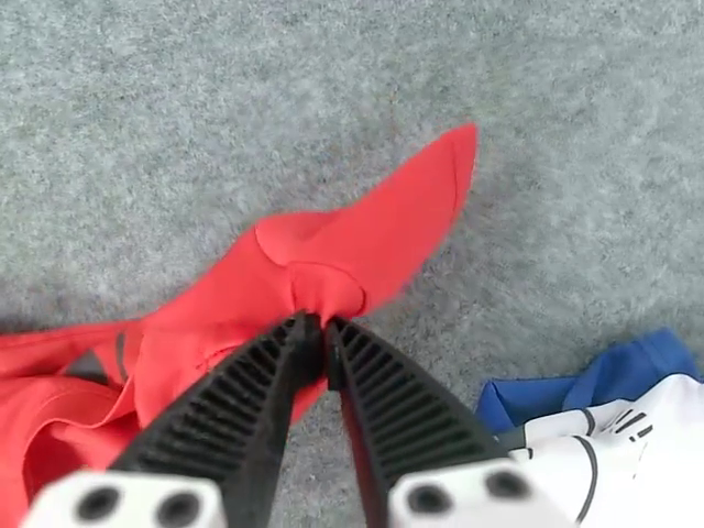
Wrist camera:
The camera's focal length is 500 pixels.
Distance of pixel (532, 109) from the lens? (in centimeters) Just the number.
25.5
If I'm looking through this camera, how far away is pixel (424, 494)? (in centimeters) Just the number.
7.7
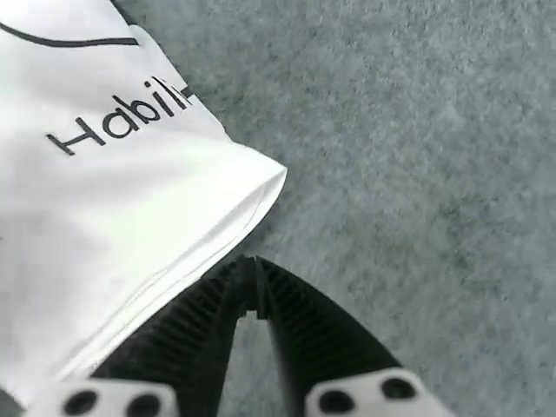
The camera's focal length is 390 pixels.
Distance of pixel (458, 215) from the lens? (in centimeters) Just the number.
23.0
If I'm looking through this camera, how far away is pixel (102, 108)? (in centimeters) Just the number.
16.0
